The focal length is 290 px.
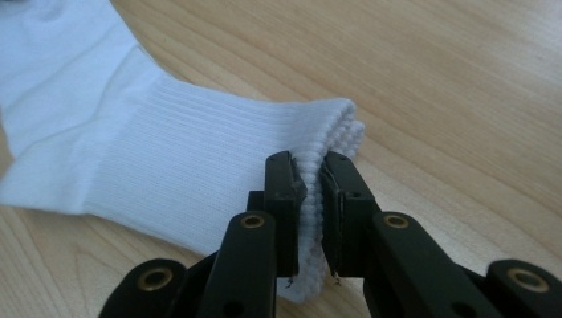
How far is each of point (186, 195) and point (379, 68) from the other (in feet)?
0.36

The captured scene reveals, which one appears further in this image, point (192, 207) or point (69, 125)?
point (69, 125)

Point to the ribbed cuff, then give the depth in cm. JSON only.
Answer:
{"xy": [312, 133], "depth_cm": 10.1}

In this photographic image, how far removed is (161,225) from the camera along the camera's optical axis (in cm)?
10.1

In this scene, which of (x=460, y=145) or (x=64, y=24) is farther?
(x=64, y=24)

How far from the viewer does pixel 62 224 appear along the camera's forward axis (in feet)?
0.43

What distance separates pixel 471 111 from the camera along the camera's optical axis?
0.13 meters

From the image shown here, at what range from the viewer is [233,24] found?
171mm

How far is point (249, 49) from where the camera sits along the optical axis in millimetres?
162

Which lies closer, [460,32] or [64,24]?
[460,32]

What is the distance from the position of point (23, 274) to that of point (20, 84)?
10.7 cm

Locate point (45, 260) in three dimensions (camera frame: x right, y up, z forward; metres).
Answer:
(-0.104, -0.045, 0.126)

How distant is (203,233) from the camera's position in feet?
0.32

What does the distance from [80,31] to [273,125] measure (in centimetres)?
15.2

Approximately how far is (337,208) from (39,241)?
138mm

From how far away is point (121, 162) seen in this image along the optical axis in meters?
0.12

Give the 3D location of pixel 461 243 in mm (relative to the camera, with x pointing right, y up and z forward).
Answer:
(69, -32, 109)

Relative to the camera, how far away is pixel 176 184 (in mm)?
109
